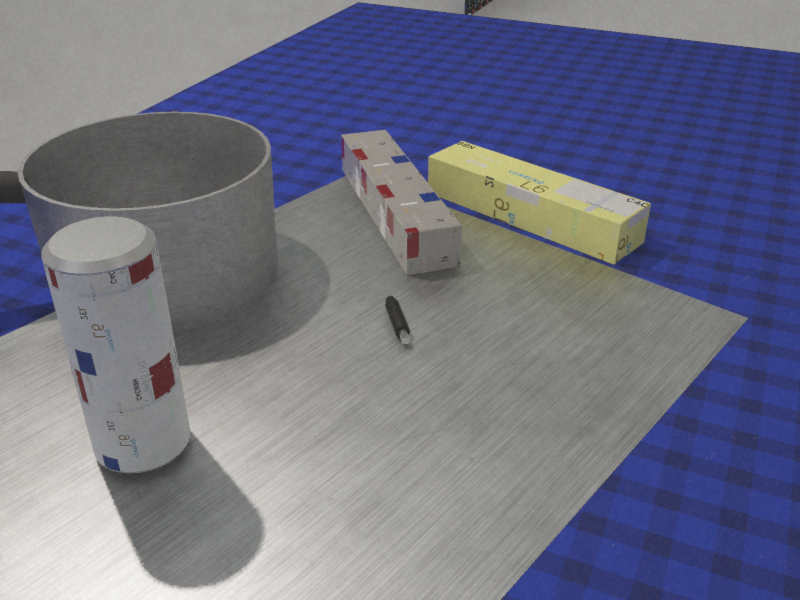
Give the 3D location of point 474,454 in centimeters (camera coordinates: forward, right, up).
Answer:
(47.0, 4.2, -8.7)

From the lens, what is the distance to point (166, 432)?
0.448m

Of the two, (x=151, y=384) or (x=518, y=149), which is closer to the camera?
(x=151, y=384)

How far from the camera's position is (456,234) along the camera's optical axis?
624 mm

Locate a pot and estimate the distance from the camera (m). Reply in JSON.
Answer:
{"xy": [162, 168], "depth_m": 0.675}

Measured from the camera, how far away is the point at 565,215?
65.7cm

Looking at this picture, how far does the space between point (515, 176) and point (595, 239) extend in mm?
92

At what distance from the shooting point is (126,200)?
0.676m

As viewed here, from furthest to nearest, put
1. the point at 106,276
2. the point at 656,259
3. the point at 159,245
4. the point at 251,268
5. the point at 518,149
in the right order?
the point at 518,149 > the point at 656,259 > the point at 251,268 > the point at 159,245 > the point at 106,276

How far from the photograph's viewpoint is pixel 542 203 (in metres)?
0.668

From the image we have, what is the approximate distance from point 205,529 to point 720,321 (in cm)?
37.2

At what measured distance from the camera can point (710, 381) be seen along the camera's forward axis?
52.6 centimetres

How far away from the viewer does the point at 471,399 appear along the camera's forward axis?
510 millimetres

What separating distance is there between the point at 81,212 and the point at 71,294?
0.143m

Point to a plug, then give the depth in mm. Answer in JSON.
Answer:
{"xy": [397, 319], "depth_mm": 565}

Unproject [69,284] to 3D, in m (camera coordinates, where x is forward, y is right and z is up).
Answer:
(0.387, -0.153, 0.007)

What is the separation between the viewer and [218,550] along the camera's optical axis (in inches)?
16.25

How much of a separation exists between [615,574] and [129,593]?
230mm

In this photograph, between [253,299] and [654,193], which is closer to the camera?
[253,299]
